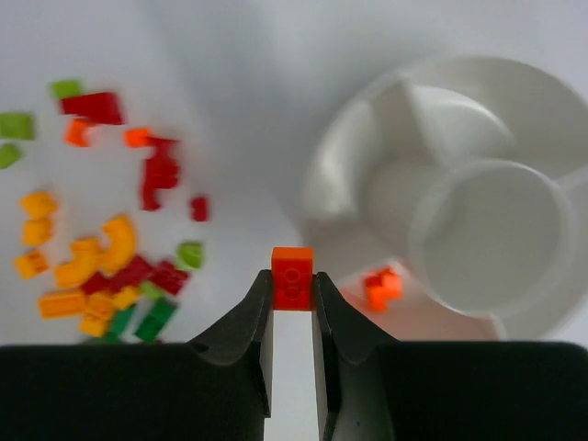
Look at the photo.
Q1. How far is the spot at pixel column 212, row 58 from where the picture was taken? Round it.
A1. 23 cm

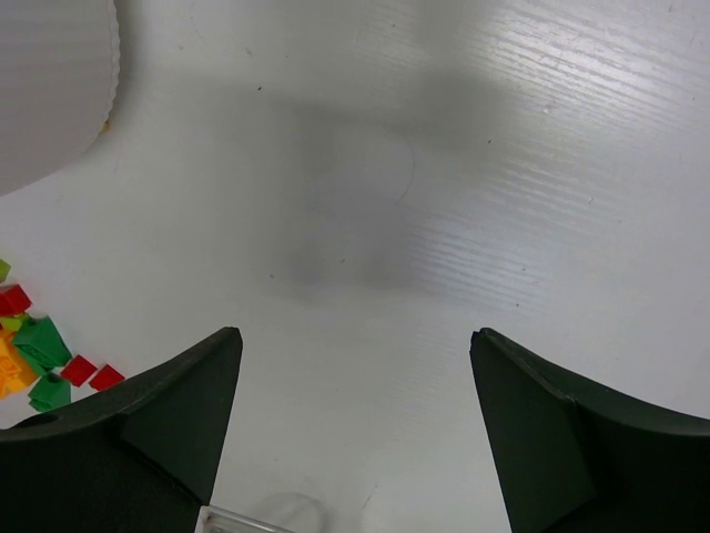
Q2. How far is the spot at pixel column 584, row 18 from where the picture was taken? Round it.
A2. 16 cm

